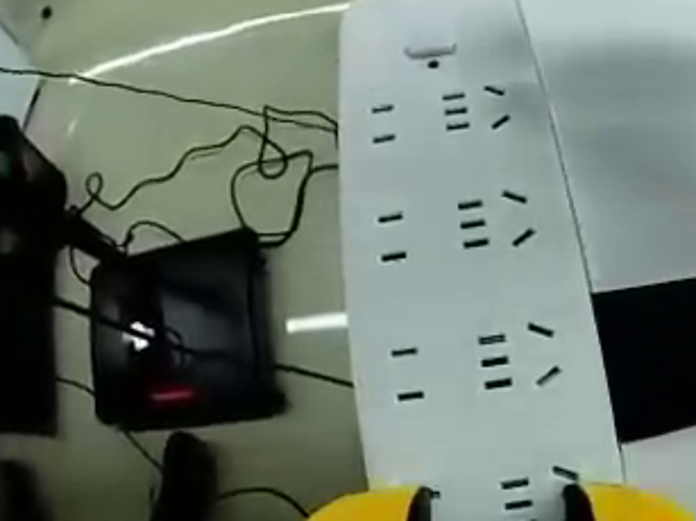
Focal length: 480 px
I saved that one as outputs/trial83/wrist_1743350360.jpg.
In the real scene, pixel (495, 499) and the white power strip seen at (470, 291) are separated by 2.4in, point to point.
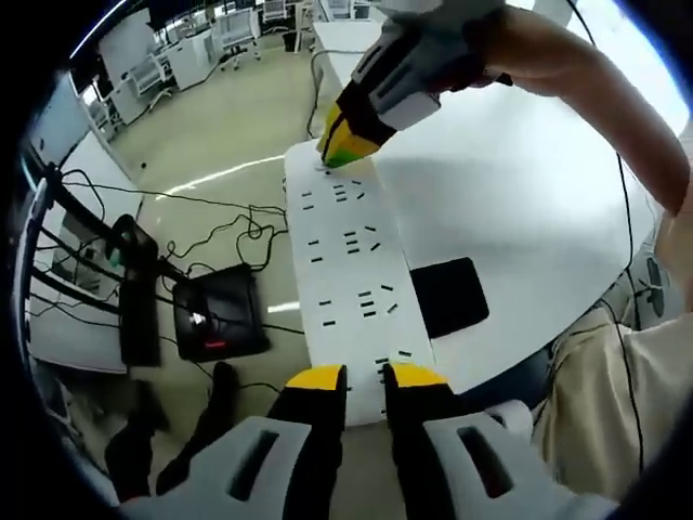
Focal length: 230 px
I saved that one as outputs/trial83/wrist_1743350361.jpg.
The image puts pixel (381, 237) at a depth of 6.0in.
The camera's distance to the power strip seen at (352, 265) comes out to 5.7in.
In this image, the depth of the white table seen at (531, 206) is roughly 7.8in.
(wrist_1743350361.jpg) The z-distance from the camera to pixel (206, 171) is 43.3in.
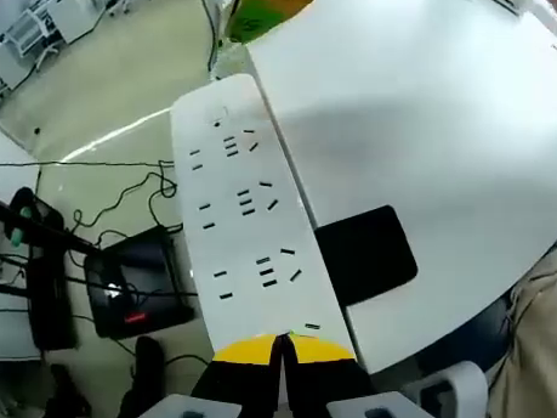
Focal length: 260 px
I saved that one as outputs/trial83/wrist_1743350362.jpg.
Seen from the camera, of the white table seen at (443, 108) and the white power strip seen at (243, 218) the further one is the white table.
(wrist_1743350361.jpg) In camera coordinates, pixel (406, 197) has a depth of 7.3in.
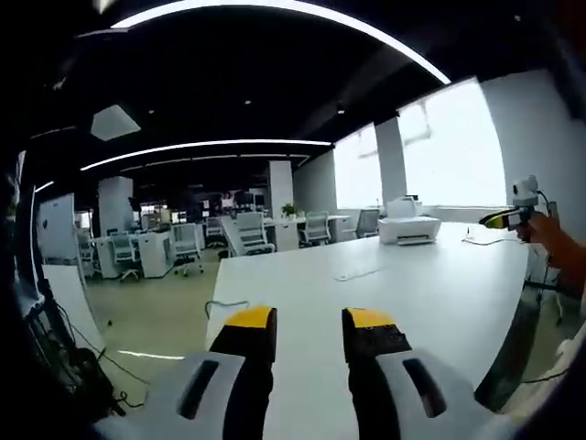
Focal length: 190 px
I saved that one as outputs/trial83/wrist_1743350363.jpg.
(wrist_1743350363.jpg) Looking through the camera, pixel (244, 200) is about 218.0in away.
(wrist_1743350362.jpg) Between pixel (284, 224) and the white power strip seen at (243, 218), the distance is 0.9in.
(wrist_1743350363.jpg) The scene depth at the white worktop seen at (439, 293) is 17.4in.
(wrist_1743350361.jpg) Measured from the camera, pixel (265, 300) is 34.3in away.
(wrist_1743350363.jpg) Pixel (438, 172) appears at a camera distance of 90.0in.
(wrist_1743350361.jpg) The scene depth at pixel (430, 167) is 7.9in.
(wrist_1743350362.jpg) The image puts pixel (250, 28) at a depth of 4.0in.
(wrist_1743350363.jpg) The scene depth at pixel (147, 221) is 162.9in.
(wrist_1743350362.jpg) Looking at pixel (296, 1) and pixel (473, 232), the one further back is pixel (473, 232).
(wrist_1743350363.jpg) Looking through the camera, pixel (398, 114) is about 108.7in away.
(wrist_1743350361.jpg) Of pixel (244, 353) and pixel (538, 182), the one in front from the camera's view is pixel (538, 182).
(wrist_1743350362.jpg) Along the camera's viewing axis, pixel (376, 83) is 8.0in out.
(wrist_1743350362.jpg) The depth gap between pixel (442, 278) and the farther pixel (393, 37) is 3.9in.
